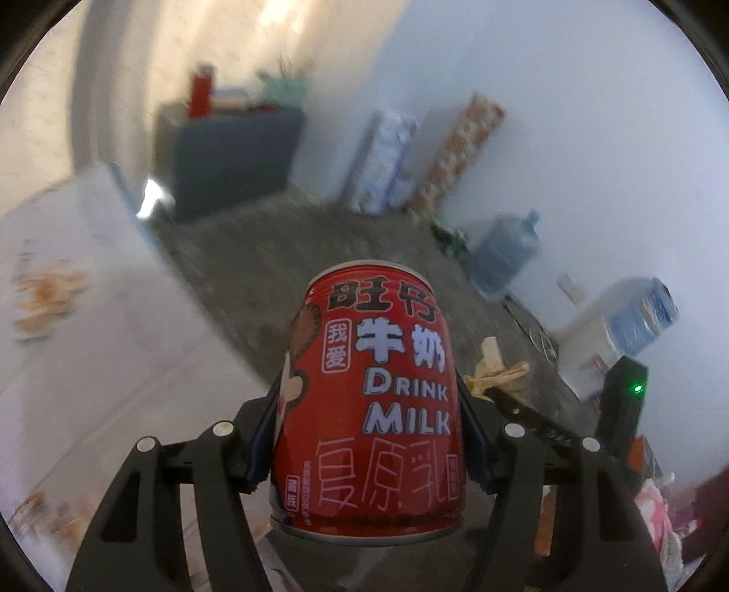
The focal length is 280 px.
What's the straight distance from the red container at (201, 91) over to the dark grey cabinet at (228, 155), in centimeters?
approximately 27.7 cm
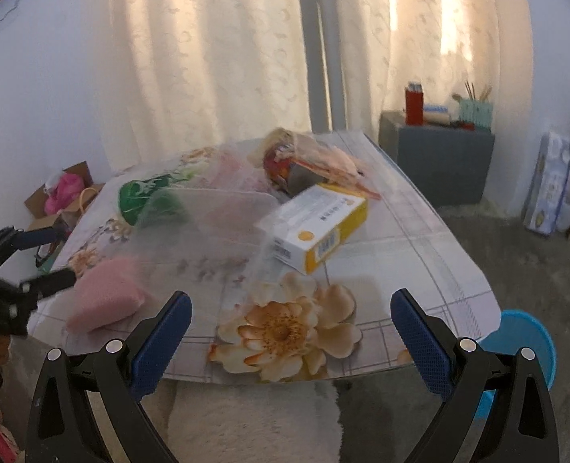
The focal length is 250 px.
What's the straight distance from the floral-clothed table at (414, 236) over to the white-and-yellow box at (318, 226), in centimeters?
approximately 11.8 cm
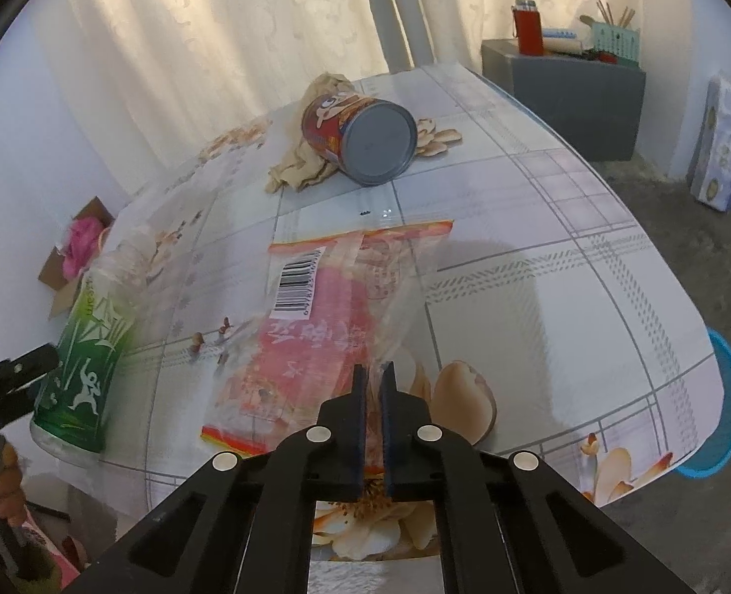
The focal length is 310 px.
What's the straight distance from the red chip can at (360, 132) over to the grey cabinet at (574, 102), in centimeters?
approximately 94.8 cm
